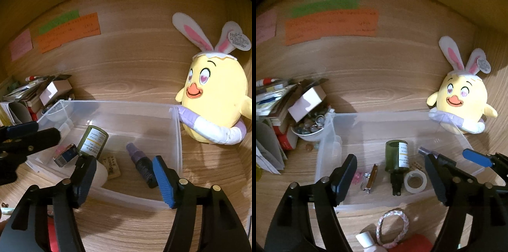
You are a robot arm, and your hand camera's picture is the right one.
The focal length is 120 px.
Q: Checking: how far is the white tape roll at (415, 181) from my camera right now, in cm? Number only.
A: 19.3
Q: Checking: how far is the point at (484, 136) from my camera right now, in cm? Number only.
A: 27.4
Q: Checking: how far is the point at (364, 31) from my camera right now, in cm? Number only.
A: 19.2
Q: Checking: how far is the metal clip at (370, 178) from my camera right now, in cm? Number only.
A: 17.4
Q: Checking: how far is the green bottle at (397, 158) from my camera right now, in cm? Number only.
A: 18.8
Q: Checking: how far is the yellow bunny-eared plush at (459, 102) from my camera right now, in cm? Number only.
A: 24.2
